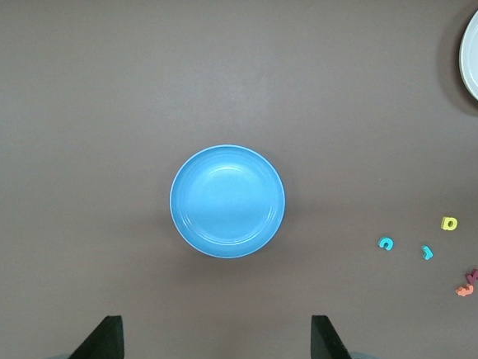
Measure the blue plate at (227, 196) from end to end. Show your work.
Real size ≈ 19.7 cm
Opposite edges: (170, 201), (284, 201)
Apparent size = 284 − 170 = 114 px
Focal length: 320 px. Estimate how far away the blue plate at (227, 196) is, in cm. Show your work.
Distance = focal length × real size ÷ apparent size = 320 × 19.7 ÷ 114 = 55.3 cm
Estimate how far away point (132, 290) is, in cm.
59.6
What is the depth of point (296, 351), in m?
0.627
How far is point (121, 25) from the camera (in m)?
0.516
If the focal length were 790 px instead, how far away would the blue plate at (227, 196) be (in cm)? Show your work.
Distance = focal length × real size ÷ apparent size = 790 × 19.7 ÷ 114 = 136.5 cm
